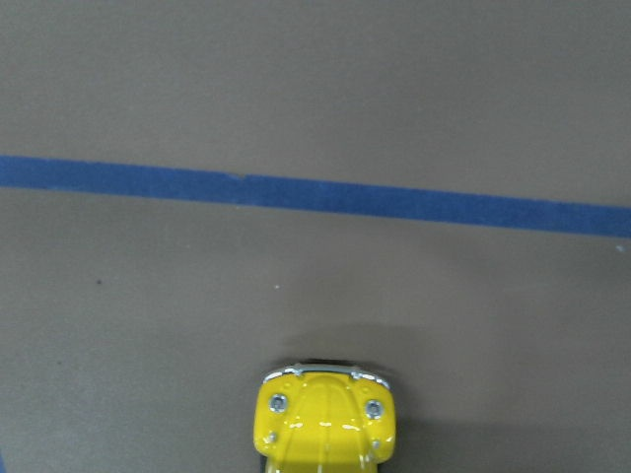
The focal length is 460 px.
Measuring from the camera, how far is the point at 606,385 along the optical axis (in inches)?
6.63

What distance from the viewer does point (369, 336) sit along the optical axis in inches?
6.38

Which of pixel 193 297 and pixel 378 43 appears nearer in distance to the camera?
pixel 378 43

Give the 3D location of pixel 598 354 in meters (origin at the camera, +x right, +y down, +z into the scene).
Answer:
(0.102, 0.042, 0.164)

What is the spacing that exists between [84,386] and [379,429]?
111 millimetres

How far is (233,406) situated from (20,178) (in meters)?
0.11

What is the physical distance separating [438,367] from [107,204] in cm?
12.6

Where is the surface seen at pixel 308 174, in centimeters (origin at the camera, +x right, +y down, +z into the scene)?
(-0.2, -2.0, 14.2)

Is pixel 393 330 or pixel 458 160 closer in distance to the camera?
pixel 458 160

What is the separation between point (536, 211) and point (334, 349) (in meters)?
0.08

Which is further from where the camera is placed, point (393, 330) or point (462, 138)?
point (393, 330)

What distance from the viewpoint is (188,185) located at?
0.14m

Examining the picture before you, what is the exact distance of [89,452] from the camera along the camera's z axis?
18.4 cm

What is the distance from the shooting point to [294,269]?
15.3 centimetres

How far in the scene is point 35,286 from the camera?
15.7 centimetres

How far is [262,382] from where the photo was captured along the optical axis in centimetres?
17.0

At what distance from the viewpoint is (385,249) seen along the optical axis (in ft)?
0.49

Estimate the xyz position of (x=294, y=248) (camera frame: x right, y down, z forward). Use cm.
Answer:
(-0.7, 0.3, 15.0)

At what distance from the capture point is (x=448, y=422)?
6.88 inches

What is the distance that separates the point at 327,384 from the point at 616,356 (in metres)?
0.10

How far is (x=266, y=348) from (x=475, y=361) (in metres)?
0.07
